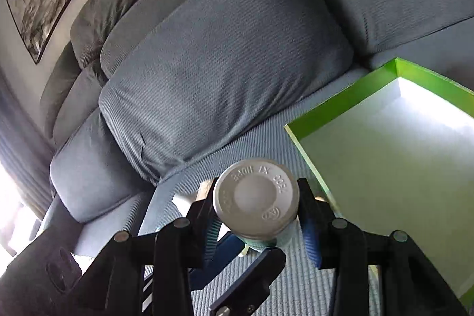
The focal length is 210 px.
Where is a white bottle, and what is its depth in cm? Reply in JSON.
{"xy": [257, 201], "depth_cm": 9.3}
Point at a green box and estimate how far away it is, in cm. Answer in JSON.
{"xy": [343, 109], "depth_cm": 27.1}
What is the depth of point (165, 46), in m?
0.405
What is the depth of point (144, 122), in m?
0.480
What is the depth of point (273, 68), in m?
0.402
